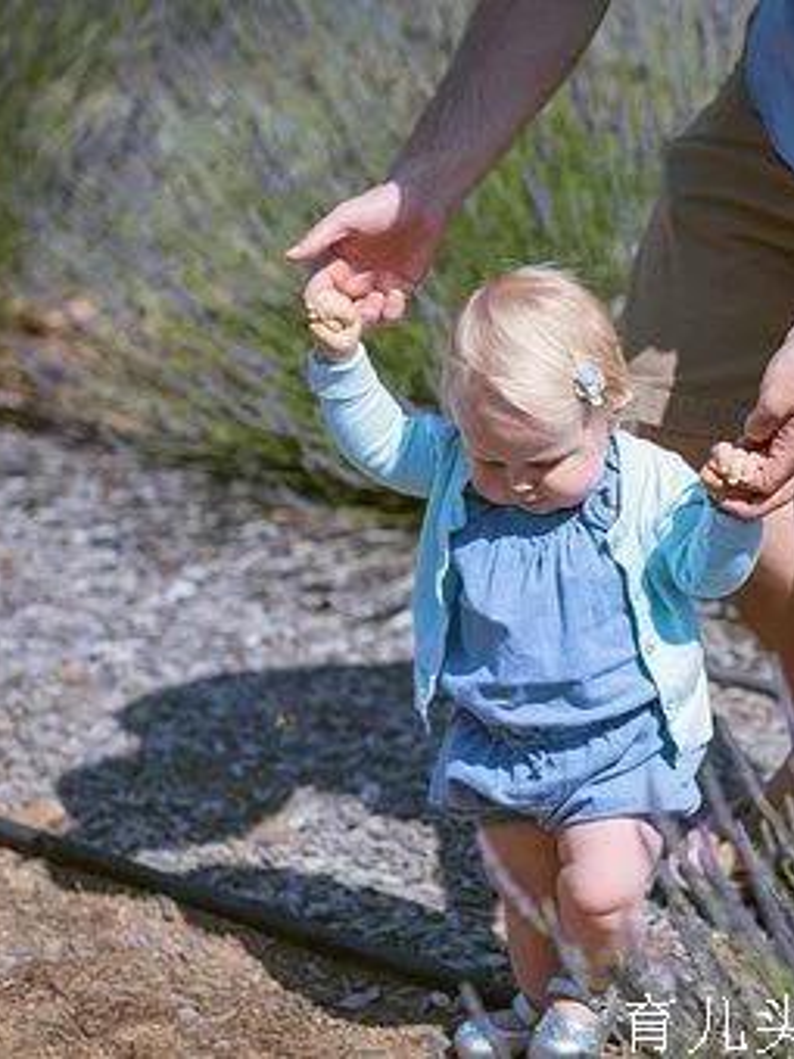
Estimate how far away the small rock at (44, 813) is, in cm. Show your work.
Endpoints: (16, 808), (69, 816)
Actual size ≈ 7.5 cm
Size in the image = sqrt((69 - 16)^2 + (816 - 808)^2) = 54 px
Focal length ≈ 5590 px
Depth = focal length * actual size / size in the image = 5590 * 7.5 / 54 = 776.4 cm
